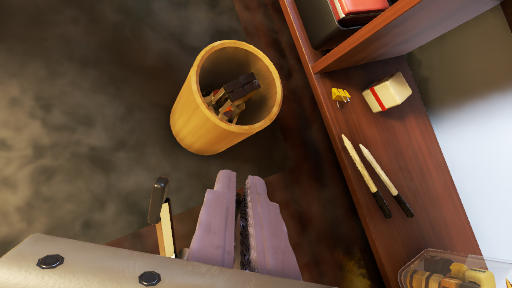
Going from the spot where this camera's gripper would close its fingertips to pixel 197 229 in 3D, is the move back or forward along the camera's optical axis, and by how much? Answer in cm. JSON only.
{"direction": "back", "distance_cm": 7.9}

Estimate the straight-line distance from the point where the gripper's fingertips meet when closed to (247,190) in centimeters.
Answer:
2.2

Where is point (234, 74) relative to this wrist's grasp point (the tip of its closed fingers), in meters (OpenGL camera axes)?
(-0.011, 0.104, -0.110)

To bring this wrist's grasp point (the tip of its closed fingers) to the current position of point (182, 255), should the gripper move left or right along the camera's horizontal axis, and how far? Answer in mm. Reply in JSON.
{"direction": "left", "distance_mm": 40}

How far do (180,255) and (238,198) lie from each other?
6.3 centimetres

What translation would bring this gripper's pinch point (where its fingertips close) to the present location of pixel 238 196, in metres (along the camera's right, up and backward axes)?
(0.000, -0.004, 0.003)

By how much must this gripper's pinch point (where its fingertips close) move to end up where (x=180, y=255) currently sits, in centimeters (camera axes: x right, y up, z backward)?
(-4.1, -4.8, -1.2)

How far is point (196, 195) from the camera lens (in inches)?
12.71

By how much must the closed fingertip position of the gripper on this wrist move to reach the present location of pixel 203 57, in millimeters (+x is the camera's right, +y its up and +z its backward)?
(-31, 101, -45)

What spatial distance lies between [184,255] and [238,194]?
0.06 meters

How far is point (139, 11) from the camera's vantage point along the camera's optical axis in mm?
337

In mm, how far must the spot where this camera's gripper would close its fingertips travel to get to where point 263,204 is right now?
46

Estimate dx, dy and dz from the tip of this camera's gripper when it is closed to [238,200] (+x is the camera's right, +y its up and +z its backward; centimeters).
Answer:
(0.1, -0.6, 0.7)

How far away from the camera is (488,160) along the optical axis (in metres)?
0.47

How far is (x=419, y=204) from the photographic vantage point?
0.45m

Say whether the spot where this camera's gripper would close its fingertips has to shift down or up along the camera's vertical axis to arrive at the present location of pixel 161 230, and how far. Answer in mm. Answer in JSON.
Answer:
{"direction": "down", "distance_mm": 26}

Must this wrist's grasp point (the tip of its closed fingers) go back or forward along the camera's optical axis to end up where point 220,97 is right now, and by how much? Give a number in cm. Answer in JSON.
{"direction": "forward", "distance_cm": 7.5}

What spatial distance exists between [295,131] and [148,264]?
13.67 inches

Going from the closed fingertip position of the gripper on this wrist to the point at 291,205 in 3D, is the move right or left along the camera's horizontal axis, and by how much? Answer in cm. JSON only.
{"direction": "right", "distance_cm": 5.9}

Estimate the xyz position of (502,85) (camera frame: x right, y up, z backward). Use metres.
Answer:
(0.378, 0.090, -0.425)
